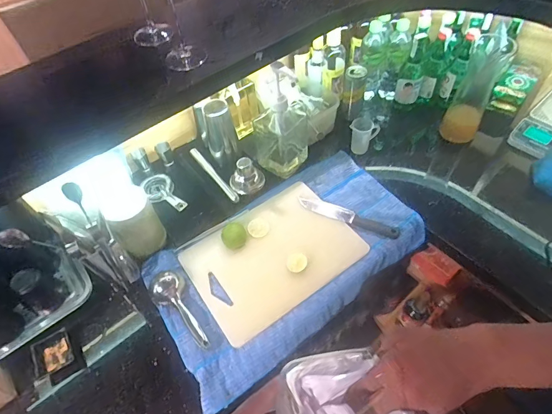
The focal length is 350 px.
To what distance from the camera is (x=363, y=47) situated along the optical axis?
38.93 inches

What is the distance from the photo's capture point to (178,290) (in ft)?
2.356

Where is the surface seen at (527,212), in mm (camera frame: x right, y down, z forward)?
(845, 18, 1193)

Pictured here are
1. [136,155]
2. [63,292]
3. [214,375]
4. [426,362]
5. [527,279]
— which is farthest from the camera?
[527,279]

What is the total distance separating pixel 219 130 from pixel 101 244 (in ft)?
1.296

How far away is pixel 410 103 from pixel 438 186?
0.977 feet

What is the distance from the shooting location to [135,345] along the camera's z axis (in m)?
0.685

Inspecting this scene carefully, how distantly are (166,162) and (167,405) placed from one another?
1.854 feet

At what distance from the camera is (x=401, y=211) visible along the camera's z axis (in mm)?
816

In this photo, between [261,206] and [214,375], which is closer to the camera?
[214,375]

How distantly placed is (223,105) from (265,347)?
553 mm

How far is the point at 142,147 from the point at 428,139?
34.39 inches

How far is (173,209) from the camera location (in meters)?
0.863

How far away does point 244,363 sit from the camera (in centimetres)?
64.6

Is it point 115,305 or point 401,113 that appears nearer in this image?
point 115,305

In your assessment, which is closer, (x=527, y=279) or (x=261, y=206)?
(x=261, y=206)

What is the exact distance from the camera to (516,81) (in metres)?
0.985

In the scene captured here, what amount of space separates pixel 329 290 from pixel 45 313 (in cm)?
57.6

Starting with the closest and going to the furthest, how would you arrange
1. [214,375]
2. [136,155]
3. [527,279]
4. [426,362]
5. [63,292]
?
[426,362]
[214,375]
[63,292]
[136,155]
[527,279]

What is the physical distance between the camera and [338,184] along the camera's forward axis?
35.17 inches

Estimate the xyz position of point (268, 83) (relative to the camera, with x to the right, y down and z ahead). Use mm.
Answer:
(-21, -343, 988)

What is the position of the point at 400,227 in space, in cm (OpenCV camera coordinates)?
(27.7, 4.5, 79.0)

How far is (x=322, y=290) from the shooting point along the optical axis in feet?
2.363
